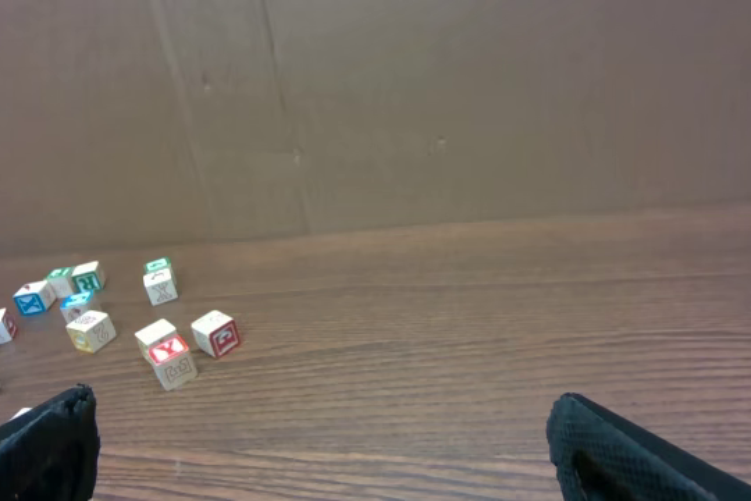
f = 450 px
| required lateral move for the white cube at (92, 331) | left |
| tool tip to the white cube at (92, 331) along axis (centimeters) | 30.7 |
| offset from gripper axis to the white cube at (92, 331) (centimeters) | 24.8 to the left, 19.5 down |
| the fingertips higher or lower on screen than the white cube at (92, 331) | lower |
